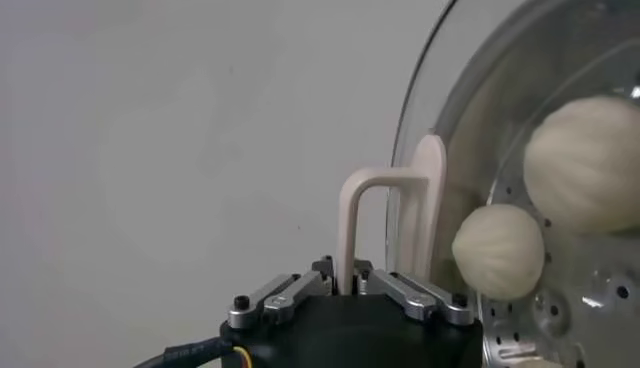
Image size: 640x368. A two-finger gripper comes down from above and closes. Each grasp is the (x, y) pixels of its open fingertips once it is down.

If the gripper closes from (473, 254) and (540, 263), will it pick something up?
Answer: Yes

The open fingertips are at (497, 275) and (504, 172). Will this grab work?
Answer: No

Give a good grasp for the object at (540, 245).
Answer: [[486, 205], [502, 310]]

